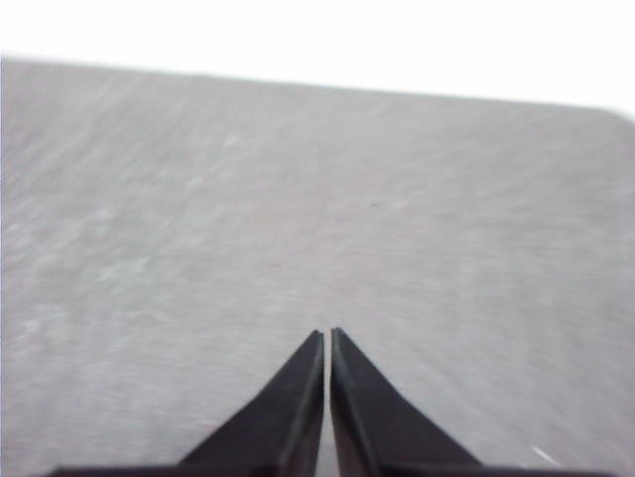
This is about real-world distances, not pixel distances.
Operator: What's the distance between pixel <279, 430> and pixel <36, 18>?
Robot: 76.9cm
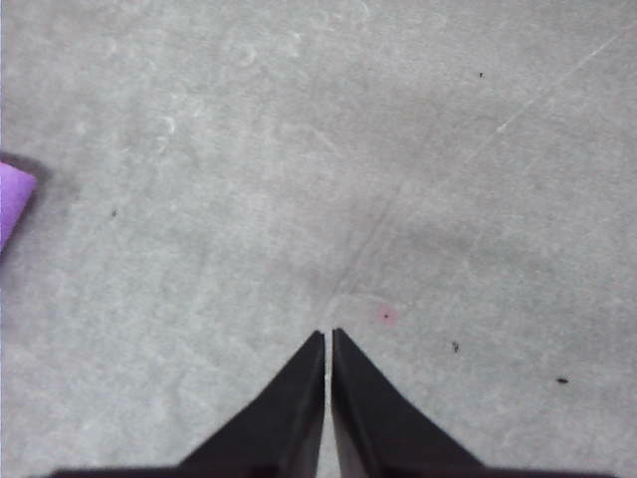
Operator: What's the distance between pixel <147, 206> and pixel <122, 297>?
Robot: 5.0cm
